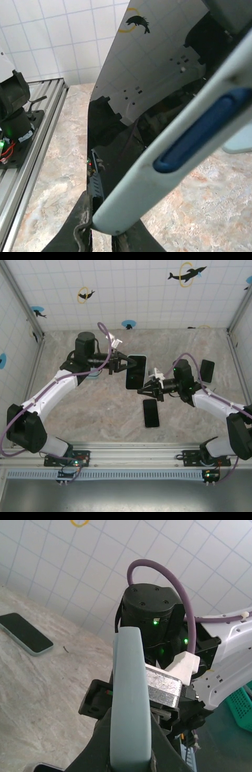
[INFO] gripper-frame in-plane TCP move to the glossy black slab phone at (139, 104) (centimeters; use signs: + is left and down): [-2.2, -3.0]
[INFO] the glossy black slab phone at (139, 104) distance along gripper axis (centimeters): 4.8
